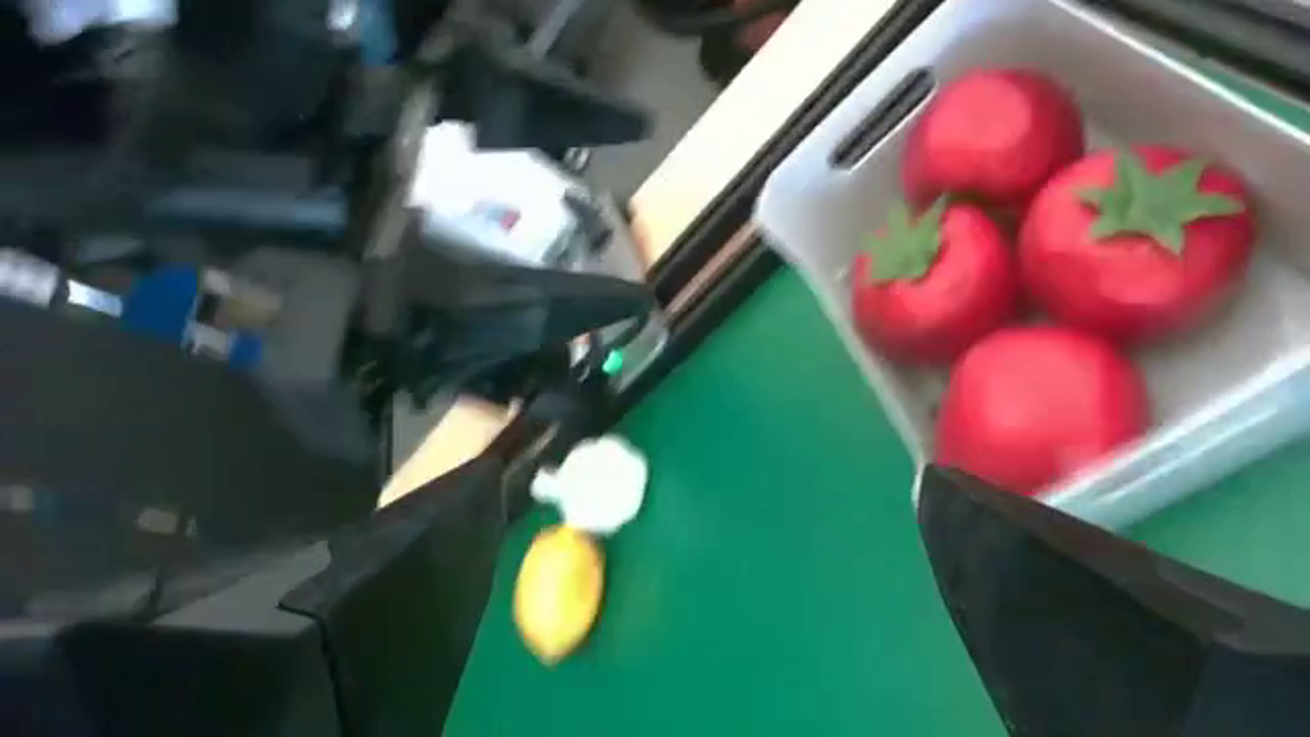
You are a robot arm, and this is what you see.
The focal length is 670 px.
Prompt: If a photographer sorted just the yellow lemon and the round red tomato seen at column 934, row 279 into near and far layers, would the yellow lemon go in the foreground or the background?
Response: the background

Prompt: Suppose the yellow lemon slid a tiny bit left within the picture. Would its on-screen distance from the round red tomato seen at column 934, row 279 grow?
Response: yes

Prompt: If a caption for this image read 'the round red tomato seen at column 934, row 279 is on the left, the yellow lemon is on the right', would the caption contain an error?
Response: yes

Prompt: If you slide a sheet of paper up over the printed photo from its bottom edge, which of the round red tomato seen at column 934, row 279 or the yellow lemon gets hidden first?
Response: the yellow lemon

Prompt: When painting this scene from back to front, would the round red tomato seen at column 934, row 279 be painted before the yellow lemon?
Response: no

